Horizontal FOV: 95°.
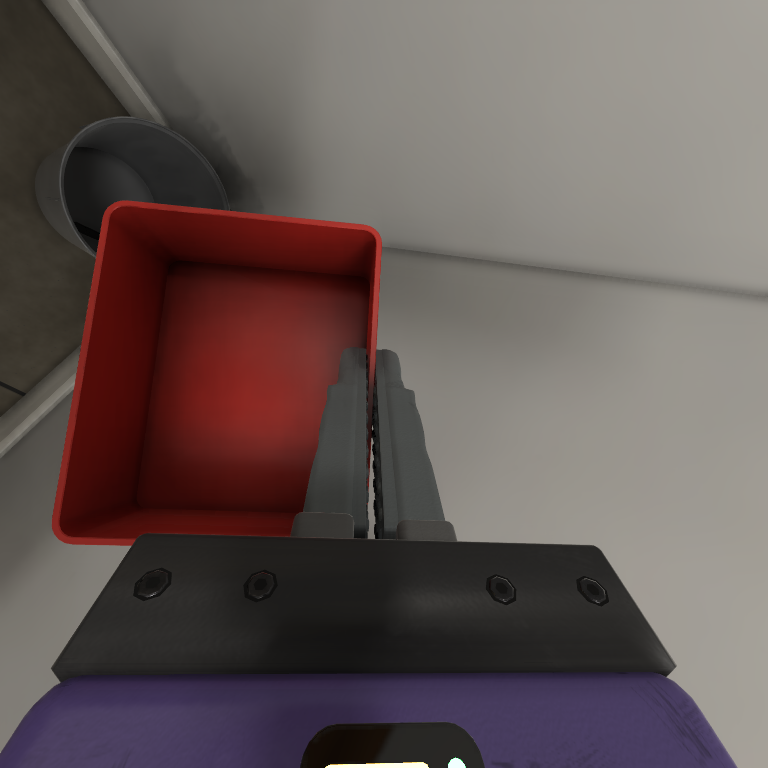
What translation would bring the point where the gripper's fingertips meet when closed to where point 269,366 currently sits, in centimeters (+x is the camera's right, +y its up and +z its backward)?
(-5.2, 0.0, -1.4)

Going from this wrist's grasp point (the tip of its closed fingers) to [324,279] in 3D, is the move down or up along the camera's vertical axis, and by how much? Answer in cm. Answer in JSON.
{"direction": "up", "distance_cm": 4.7}

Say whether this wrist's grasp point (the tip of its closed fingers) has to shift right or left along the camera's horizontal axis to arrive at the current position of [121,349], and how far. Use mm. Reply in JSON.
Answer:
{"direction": "left", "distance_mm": 105}

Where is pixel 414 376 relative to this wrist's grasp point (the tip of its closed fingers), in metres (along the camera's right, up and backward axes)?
(0.044, 0.000, -0.262)

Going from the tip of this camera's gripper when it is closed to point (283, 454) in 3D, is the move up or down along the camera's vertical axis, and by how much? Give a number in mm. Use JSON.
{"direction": "down", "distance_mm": 44}

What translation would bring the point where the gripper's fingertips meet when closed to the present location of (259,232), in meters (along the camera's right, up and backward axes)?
(-0.047, 0.057, 0.014)

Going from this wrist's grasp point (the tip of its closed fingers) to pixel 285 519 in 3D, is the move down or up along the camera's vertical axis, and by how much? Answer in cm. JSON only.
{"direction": "down", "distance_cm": 7.1}

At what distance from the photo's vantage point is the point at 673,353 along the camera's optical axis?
0.342 meters

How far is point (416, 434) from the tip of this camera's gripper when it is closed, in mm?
68

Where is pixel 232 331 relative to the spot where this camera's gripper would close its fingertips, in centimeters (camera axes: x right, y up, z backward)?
(-7.1, 1.8, -1.4)

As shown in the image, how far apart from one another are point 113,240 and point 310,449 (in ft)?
0.397

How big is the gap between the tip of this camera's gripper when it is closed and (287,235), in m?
0.067

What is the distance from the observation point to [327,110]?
1.486 ft

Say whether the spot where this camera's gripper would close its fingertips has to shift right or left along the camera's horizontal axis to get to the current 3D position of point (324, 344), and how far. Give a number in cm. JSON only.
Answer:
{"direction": "left", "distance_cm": 2.4}

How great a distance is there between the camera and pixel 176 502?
16.9cm

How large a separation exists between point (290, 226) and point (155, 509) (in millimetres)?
144

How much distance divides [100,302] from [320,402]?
98mm

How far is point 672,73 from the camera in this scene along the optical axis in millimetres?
261

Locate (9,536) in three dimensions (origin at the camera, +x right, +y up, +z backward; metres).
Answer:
(-0.542, -0.221, -0.511)

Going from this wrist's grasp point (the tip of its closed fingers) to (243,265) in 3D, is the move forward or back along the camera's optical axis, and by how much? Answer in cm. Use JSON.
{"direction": "forward", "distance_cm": 1.9}
